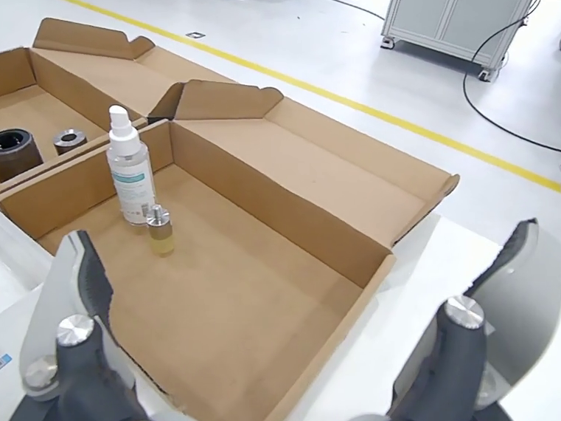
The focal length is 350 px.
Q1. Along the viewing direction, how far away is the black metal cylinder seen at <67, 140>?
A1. Roughly 439 millimeters

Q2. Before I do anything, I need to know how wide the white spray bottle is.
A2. Roughly 39 millimeters

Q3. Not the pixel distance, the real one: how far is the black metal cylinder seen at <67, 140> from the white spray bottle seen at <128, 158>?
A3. Roughly 156 millimeters

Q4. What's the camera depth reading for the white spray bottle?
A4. Roughly 347 millimeters

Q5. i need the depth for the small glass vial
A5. Roughly 357 millimeters

